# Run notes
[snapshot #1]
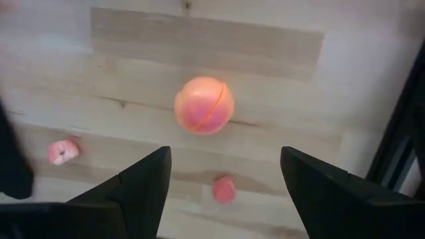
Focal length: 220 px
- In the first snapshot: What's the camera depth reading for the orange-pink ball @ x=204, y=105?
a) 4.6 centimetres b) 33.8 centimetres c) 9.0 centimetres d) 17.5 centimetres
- d)
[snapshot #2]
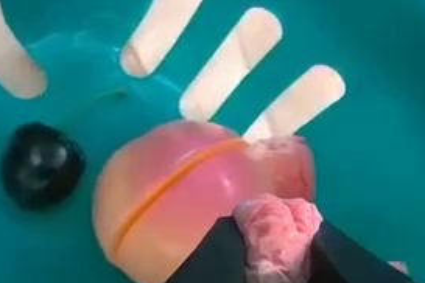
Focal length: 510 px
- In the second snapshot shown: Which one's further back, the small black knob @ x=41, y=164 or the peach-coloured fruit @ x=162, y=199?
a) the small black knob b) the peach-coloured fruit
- a)
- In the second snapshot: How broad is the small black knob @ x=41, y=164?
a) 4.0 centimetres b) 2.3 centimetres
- b)
